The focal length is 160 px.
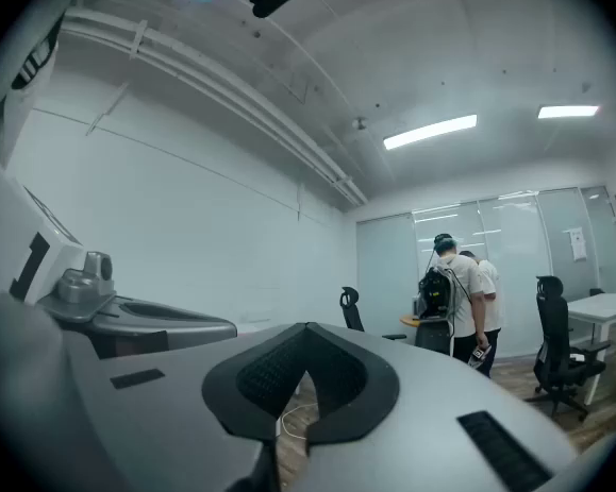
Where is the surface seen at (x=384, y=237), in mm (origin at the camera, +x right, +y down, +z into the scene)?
(1341, -146, 2637)

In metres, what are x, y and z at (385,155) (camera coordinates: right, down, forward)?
(1.463, -1.713, 2.600)

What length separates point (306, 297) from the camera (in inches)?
84.65

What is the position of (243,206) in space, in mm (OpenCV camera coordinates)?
(-679, -409, 1587)

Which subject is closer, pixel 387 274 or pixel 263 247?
pixel 263 247

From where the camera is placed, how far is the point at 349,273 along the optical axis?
2.91 meters

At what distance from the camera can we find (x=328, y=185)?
2917mm

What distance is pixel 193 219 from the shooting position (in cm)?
120.3

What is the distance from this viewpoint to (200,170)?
1.26m

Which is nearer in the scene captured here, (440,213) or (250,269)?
(250,269)

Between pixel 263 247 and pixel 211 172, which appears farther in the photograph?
pixel 263 247

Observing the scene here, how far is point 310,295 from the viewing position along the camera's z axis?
2200 millimetres

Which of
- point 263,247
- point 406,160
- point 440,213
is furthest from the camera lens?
point 406,160

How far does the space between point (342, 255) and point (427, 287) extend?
1972mm

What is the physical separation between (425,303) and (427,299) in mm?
39

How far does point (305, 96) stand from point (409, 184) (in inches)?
85.02

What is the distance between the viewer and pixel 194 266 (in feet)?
3.88

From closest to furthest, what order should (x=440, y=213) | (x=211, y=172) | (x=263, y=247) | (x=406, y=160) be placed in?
(x=211, y=172), (x=263, y=247), (x=440, y=213), (x=406, y=160)

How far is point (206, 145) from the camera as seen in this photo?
129.2cm

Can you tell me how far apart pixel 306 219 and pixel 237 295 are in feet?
4.64

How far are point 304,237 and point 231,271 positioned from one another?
1127 mm

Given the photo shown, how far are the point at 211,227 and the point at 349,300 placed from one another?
1.36m

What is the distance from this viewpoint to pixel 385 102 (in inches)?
66.43
